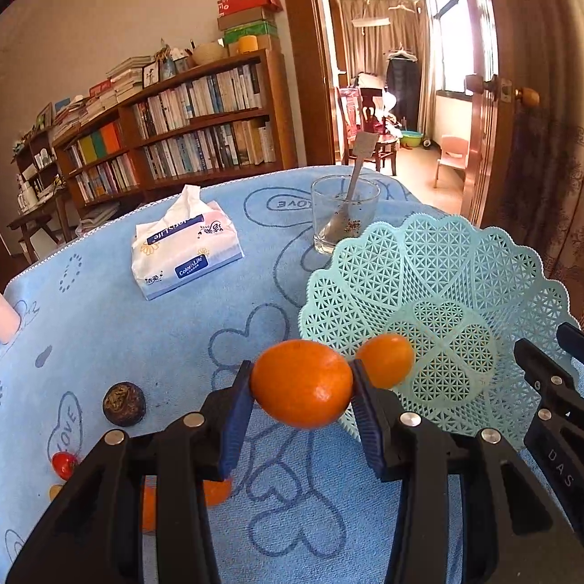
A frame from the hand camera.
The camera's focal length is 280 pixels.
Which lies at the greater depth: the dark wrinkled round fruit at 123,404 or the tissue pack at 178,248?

tissue pack

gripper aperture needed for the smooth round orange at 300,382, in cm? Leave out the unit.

3.9

